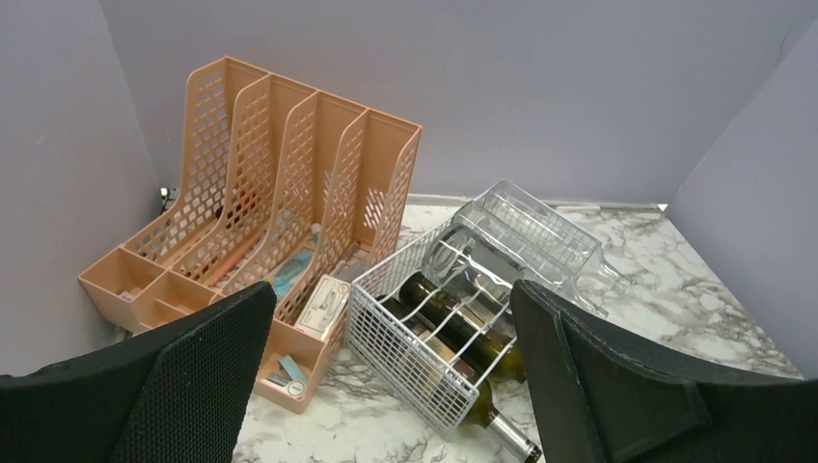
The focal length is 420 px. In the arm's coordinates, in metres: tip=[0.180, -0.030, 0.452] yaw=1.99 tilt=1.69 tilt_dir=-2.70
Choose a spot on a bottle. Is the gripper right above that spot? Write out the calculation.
Bottle: pixel (484, 415)
Where the gripper would land: below the image
Error right in the image ≈ 0.169 m
Error up in the image ≈ 0.132 m
Image right, in the arm's axes = (cos(yaw), sin(yaw)) = (cos(1.99), sin(1.99)) = (-0.407, 0.913)
Image up, in the arm's axes = (-sin(yaw), cos(yaw)) = (-0.913, -0.407)
Move = error right · image right + error up · image up = 0.169 · (-0.407, 0.913) + 0.132 · (-0.913, -0.407) = (-0.189, 0.101) m
New position = tip + move = (0.180, -0.030) + (-0.189, 0.101) = (-0.009, 0.071) m
Distance to move = √((-0.189)² + 0.101²) = 0.214 m
Lined up (within 0.02 m)? 0.214 ≥ 0.02, so no
